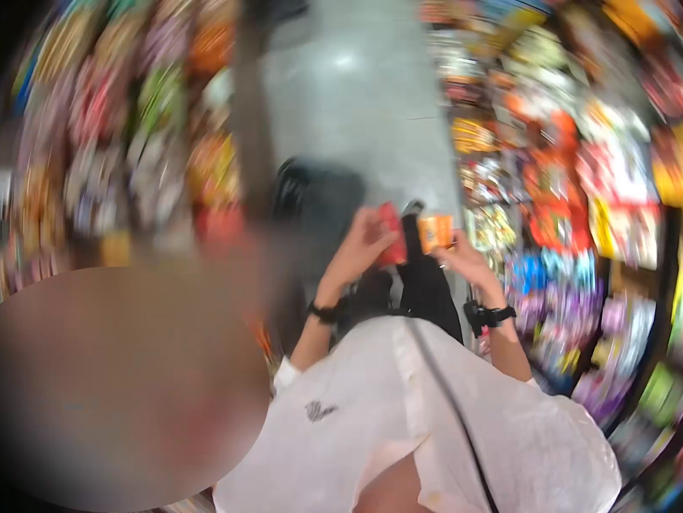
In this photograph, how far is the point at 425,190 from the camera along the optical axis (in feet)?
4.607

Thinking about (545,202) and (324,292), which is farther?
(545,202)

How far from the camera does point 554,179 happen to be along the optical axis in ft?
1.933

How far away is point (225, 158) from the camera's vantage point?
0.880 meters

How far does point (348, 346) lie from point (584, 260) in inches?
34.86

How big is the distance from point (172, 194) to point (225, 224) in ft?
0.773

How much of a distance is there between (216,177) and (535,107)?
3.789 feet

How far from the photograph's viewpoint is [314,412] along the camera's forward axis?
278 mm

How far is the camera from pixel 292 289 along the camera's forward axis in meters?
1.234

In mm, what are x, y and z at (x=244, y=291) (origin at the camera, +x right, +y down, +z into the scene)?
(-362, 130, 928)

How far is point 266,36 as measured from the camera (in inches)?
73.31

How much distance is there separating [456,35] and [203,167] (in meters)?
1.410

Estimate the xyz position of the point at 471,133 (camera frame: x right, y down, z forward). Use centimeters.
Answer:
(69.4, -66.9, 118.8)

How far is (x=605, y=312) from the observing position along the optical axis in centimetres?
53.6

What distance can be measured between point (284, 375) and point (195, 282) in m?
0.530

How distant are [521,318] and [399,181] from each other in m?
0.953

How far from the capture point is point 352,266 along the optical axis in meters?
0.464

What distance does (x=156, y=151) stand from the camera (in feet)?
2.104

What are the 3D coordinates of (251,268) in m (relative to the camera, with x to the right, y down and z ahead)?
(-0.339, 0.046, 0.956)
